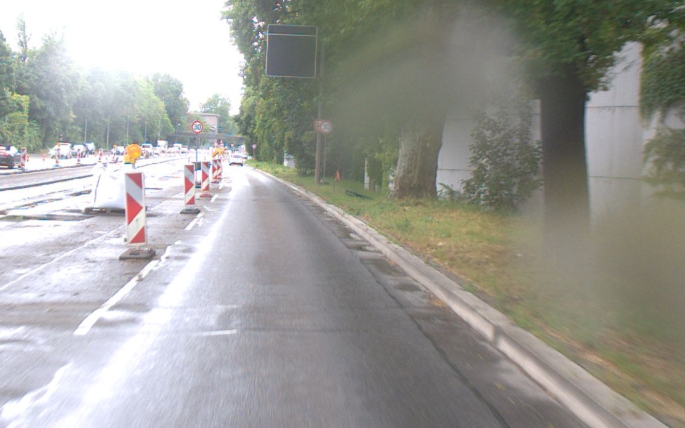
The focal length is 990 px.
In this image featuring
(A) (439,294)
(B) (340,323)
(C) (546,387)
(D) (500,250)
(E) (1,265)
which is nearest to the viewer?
(C) (546,387)

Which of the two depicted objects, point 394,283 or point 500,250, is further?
point 500,250

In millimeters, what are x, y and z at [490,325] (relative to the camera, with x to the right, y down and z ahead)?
(1291, 926, 8820)

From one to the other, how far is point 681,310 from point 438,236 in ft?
24.9

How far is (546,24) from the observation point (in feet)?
39.1

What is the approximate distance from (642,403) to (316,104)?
138 feet

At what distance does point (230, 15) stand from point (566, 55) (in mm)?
43812

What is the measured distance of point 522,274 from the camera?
11451 millimetres

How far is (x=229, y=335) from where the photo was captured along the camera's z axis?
845 centimetres

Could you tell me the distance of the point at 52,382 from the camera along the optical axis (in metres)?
6.75

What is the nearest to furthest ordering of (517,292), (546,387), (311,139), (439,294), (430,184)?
(546,387) < (517,292) < (439,294) < (430,184) < (311,139)

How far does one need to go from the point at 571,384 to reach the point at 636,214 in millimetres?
16207

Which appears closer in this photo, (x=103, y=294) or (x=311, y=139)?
(x=103, y=294)

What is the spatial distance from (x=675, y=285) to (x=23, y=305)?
747 cm

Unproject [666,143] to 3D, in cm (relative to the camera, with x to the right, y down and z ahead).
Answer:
(590, -122, 1823)

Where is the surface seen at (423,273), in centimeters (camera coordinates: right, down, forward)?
(101, 70, 1258)

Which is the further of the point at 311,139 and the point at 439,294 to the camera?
the point at 311,139

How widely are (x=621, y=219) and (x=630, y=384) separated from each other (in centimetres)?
1380

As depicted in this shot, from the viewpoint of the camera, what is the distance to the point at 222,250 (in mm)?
15512

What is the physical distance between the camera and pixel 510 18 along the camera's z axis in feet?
39.9

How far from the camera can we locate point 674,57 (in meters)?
18.1

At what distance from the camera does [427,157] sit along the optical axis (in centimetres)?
2698

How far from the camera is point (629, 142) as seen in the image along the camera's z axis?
22.0m
